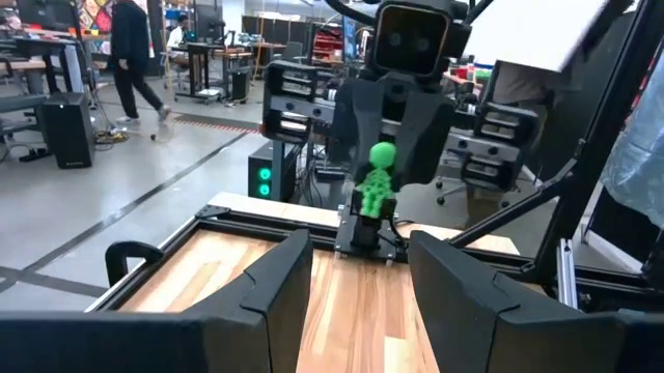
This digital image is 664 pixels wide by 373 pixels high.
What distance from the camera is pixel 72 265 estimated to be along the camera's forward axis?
1.817 m

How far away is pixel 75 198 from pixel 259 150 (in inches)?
58.20

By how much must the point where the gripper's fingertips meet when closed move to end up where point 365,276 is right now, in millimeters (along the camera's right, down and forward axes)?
(51, 148, 537)

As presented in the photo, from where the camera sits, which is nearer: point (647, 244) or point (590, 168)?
point (590, 168)

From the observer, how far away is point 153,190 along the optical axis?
2731 mm

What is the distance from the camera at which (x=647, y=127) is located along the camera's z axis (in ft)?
7.165

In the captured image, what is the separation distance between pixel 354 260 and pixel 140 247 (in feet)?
1.307

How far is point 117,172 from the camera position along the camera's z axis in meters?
2.980

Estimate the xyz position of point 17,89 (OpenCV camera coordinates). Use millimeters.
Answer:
(-3044, -958, 3193)

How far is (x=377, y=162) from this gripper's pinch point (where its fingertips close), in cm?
7.0

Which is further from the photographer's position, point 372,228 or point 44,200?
point 44,200

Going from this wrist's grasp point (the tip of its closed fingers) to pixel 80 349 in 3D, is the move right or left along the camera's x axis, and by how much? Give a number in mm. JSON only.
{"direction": "left", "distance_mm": 37}

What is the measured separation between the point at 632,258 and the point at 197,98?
5864mm

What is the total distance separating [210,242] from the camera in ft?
2.274

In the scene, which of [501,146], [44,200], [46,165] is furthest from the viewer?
[46,165]

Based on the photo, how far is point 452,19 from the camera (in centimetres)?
20.7

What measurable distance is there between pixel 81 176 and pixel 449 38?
11.257 ft

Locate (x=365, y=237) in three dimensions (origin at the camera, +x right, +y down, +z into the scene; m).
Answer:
(0.066, 0.101, 0.701)

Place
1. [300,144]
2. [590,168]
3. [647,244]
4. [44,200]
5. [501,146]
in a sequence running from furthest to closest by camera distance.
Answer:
[44,200], [647,244], [590,168], [300,144], [501,146]

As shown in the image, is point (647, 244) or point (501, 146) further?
point (647, 244)

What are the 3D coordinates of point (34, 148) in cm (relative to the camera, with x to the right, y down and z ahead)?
(-278.0, -37.8, 308.3)

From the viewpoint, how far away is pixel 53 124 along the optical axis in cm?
279.8

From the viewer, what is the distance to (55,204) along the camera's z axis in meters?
2.388

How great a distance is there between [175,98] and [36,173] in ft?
10.313

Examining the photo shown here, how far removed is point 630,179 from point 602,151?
230.8cm

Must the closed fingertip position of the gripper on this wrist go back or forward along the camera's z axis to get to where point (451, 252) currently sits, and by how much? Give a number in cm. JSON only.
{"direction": "back", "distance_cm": 2.4}

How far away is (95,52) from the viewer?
5076 millimetres
